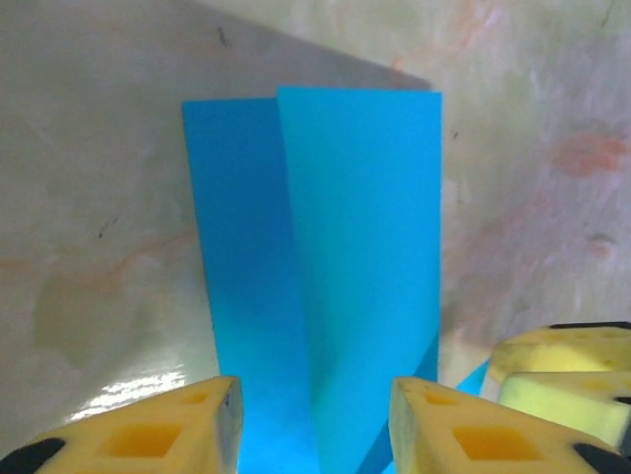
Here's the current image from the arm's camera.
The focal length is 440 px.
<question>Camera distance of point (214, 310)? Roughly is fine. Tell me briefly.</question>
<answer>Roughly 111 mm.</answer>
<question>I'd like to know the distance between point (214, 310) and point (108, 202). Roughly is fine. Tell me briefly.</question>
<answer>About 37 mm, straight-line.</answer>
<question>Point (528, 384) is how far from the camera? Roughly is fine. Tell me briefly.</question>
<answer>Somewhere near 155 mm.</answer>
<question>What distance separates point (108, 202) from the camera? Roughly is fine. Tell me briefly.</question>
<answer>It's roughly 92 mm from the lens.</answer>
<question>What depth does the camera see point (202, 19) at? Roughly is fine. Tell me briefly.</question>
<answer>It's 99 mm away.</answer>
